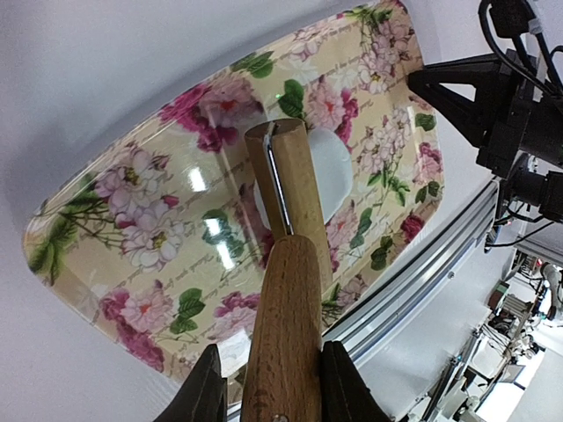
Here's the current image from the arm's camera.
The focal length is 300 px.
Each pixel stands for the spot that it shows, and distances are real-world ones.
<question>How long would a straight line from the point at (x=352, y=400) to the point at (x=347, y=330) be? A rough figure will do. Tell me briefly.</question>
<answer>Looks like 9 inches.</answer>
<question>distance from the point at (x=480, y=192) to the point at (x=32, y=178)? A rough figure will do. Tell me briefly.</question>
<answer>About 21 inches, straight-line.</answer>
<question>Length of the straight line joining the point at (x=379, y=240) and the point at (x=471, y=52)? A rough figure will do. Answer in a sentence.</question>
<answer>That's roughly 10 inches.</answer>
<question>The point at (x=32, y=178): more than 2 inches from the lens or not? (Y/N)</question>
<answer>Y.</answer>
